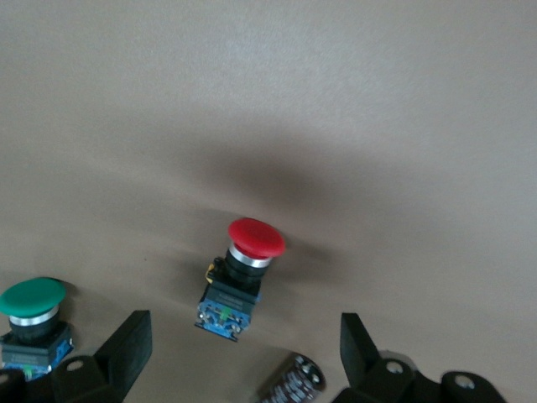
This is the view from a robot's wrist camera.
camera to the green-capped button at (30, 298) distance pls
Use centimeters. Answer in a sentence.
From the viewpoint of this photo, the green-capped button at (30, 298) is 22.7 cm away.
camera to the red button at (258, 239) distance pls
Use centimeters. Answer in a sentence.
From the viewpoint of this photo, the red button at (258, 239) is 20.9 cm away.
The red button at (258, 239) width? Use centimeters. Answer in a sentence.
From the image, the width of the red button at (258, 239) is estimated at 3.8 cm.
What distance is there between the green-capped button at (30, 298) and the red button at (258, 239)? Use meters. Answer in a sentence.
Taking depth into account, the green-capped button at (30, 298) and the red button at (258, 239) are 0.169 m apart.
